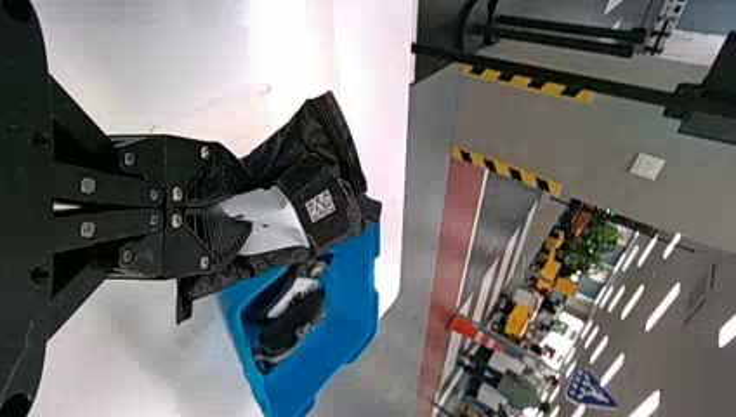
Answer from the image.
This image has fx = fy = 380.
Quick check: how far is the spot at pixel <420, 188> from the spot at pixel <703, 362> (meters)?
Roughly 3.884 m in a straight line.
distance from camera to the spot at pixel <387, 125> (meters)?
I'd say 0.579 m.
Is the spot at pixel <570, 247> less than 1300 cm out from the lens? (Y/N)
Y
